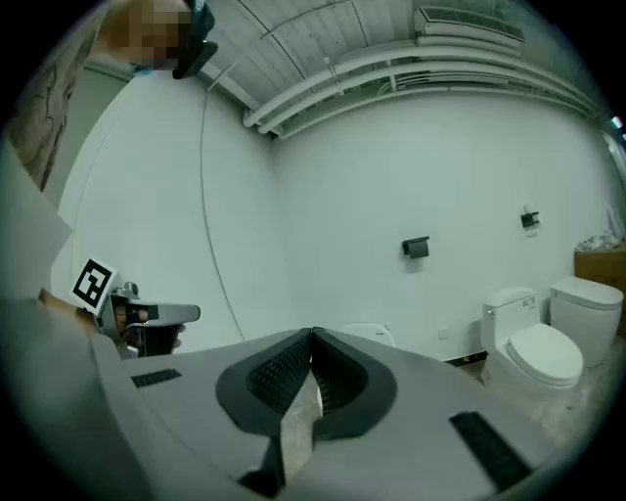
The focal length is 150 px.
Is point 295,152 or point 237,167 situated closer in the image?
point 237,167

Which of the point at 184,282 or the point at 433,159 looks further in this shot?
the point at 433,159

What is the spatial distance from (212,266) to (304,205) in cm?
94.4

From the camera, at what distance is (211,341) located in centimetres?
64.2

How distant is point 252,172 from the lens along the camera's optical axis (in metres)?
1.227

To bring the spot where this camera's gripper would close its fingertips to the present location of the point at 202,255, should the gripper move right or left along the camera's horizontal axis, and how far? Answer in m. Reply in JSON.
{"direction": "left", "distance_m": 0.624}

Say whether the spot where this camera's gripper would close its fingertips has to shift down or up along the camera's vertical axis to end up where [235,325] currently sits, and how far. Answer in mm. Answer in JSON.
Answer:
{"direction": "down", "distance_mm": 410}

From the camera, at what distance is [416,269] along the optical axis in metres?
0.952

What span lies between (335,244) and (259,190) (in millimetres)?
858

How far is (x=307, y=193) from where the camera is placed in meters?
1.366

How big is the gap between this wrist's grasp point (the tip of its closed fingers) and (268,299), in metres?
1.112

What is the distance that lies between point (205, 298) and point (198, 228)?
1.329ft

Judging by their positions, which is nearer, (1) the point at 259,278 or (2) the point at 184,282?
(2) the point at 184,282

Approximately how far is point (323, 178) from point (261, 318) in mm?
1300

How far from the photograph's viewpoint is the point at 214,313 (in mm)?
709

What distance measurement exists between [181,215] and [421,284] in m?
1.602

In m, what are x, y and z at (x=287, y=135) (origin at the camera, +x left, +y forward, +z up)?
(0.311, 1.457, 1.351)

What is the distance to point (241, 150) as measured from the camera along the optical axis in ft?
3.677

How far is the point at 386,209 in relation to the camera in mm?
1058

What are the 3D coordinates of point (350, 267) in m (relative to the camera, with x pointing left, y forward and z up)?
(-0.298, 1.168, -0.134)

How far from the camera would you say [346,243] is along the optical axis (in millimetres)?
1188

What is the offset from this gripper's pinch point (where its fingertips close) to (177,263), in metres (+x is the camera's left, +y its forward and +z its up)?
(0.684, 0.487, -0.011)

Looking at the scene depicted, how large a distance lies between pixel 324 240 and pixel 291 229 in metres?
0.356

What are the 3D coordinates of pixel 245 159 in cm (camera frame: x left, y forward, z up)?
(62.7, 115.6, 83.2)

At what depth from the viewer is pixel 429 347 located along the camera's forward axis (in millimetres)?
851

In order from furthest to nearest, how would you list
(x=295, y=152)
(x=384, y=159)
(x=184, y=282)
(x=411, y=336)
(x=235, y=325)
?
1. (x=295, y=152)
2. (x=384, y=159)
3. (x=411, y=336)
4. (x=235, y=325)
5. (x=184, y=282)

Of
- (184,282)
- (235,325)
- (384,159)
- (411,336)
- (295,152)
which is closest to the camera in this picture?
(184,282)
